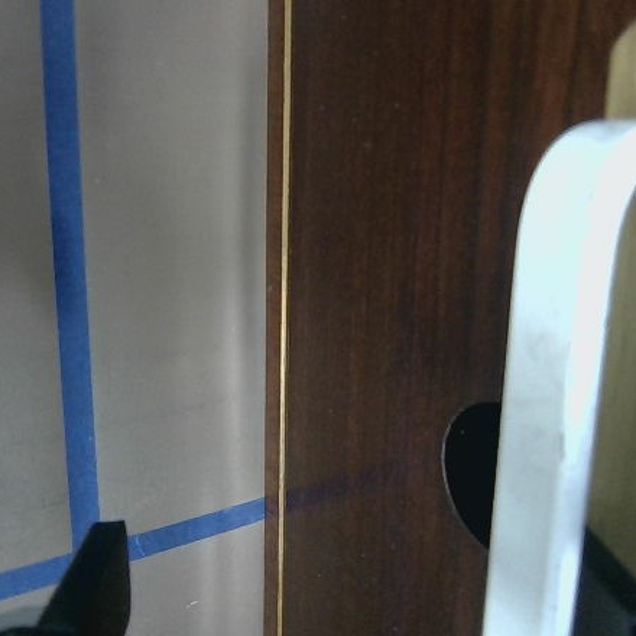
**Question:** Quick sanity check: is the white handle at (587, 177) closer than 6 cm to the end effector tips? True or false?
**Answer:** False.

